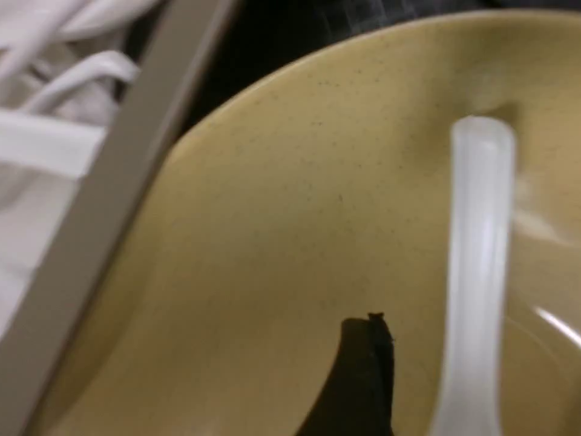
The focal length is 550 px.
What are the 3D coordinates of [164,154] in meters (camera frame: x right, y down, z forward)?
(-0.030, -0.015, 0.133)

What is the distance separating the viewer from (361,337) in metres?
0.107

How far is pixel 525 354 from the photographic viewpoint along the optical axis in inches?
7.58

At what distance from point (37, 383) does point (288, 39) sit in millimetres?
149

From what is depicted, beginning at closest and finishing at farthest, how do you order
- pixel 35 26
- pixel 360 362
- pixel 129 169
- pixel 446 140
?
pixel 360 362, pixel 129 169, pixel 446 140, pixel 35 26

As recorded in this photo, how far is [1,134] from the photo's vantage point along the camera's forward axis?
0.540 ft

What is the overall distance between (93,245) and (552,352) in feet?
0.517

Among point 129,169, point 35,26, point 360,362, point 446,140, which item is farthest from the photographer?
point 35,26

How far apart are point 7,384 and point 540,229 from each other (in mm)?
167

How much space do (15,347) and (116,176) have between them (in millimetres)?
49

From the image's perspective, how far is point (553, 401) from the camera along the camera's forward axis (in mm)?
190

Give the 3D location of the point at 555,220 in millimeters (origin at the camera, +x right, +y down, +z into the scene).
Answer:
(90, 1, 183)

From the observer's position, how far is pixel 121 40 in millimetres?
210

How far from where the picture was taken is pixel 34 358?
0.443 ft

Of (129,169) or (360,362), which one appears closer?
(360,362)

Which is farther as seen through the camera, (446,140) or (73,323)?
(446,140)

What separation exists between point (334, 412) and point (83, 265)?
0.254ft

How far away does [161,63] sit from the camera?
133 millimetres

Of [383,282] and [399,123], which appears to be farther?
[383,282]

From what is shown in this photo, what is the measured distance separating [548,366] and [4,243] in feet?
0.662

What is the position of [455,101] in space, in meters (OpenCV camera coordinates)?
(0.046, -0.032, 0.151)

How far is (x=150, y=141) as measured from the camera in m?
0.133

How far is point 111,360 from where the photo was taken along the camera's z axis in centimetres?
15.3
